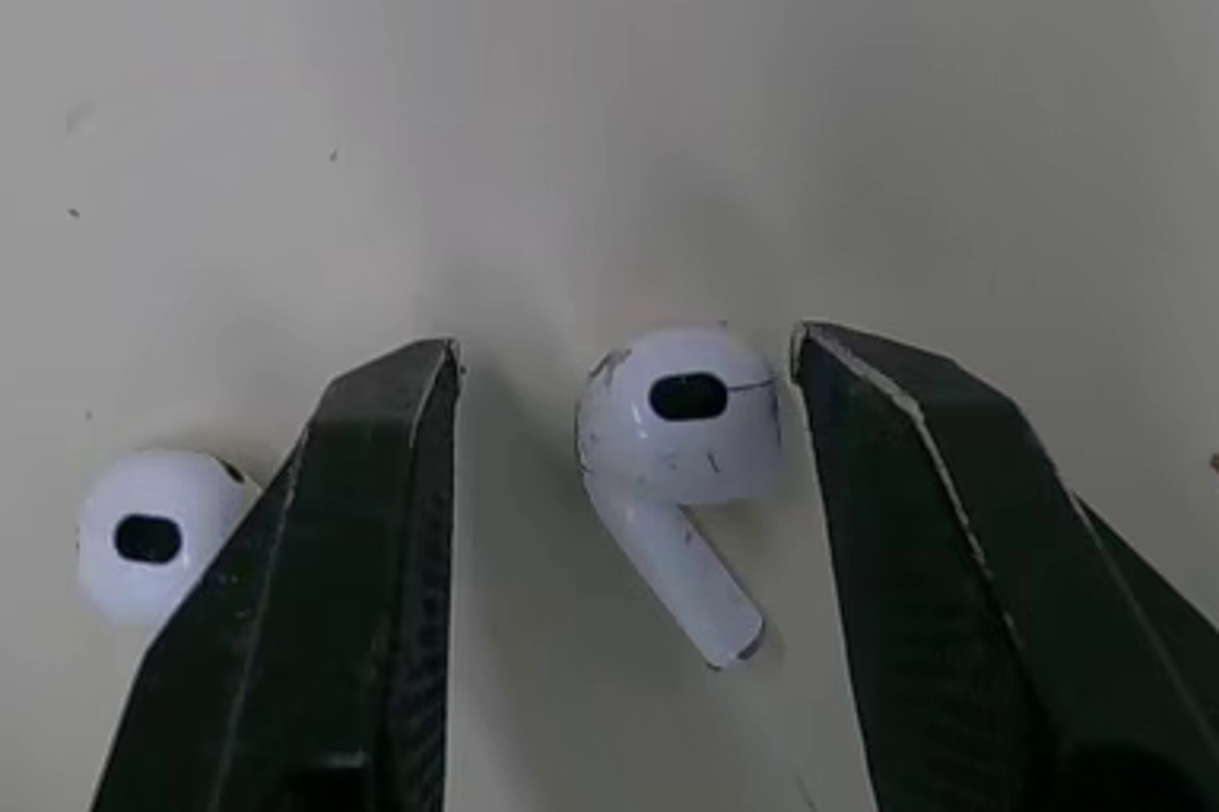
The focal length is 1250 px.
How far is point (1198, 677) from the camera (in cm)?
6.3
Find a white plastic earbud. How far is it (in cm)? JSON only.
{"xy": [674, 426], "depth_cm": 9.7}
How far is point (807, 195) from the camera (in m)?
0.106
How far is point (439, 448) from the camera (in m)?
0.087
